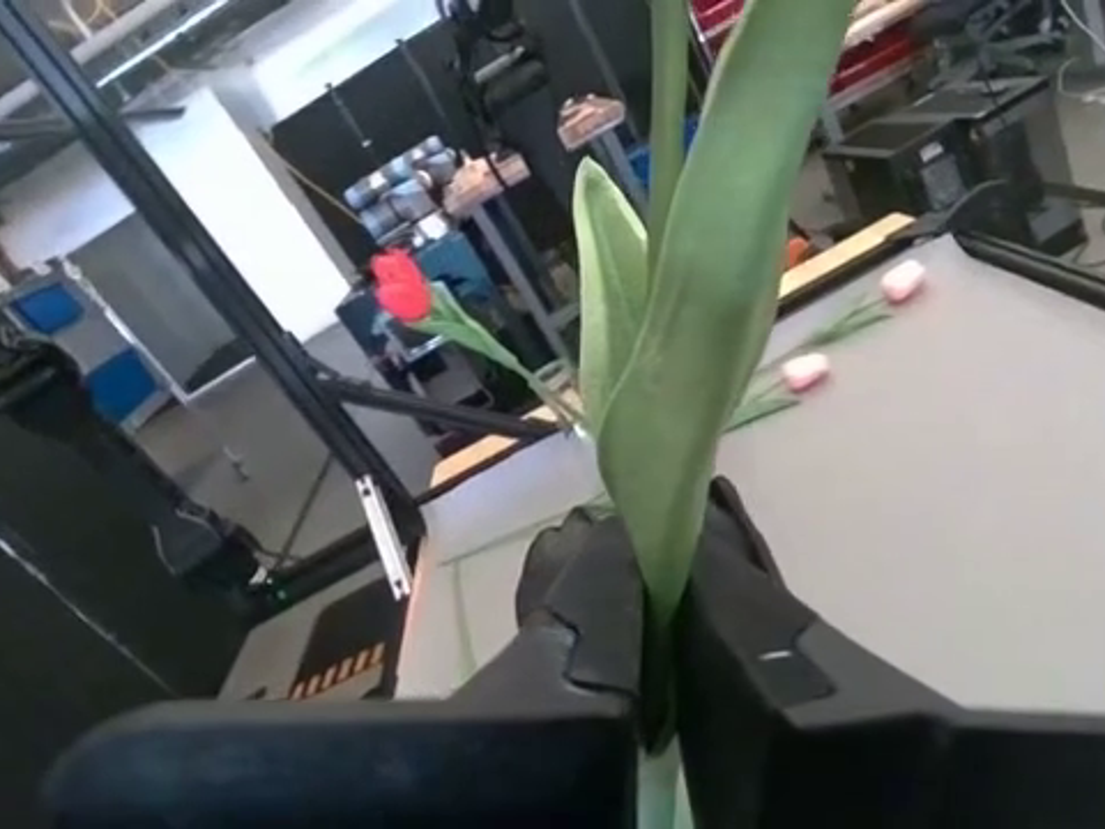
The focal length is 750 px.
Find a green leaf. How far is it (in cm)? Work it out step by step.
Position in the image: (721, 254)
Endpoints: (652, 282), (771, 319)
Apparent span = √((771 - 652)² + (319 - 282)²) = 125 px
Real span ≈ 1.4 cm
Distance = focal length · real span / apparent span = 750 · 1.4 / 125 = 8.4 cm
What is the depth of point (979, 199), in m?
0.82
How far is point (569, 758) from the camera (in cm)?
3.5
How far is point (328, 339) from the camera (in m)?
4.38
